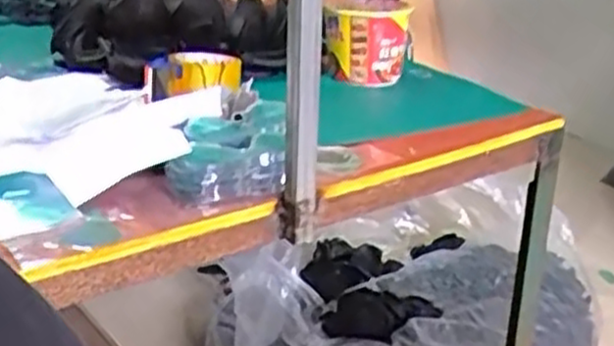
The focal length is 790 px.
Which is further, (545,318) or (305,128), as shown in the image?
(545,318)

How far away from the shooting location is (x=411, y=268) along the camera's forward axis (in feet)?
6.801

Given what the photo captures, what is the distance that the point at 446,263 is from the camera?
205.4 cm

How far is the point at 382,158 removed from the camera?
3.334ft

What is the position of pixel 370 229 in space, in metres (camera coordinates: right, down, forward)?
(0.183, 0.164, 2.273)

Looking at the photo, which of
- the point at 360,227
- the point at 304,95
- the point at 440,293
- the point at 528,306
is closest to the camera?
the point at 304,95

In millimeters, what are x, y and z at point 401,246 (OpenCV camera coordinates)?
(284, 221, 2355)

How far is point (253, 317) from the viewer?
178.6cm

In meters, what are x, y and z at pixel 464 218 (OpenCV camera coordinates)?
(0.460, 0.132, 2.287)

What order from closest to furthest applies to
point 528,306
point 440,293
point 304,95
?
point 304,95
point 528,306
point 440,293

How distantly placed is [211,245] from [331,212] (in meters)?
0.152

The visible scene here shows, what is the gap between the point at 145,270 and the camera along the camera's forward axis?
2.548ft

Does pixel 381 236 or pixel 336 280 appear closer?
pixel 336 280

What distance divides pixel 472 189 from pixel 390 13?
1.130 meters

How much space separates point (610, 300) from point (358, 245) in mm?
746

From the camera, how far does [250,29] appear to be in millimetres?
1236

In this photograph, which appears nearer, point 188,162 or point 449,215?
point 188,162

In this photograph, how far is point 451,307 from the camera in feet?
5.798

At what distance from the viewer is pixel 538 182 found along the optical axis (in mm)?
1131

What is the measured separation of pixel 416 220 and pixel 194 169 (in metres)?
1.599

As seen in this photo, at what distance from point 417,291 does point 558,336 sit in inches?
14.89

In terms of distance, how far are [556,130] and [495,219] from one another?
1106 millimetres

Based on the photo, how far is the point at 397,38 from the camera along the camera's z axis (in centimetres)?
115.8
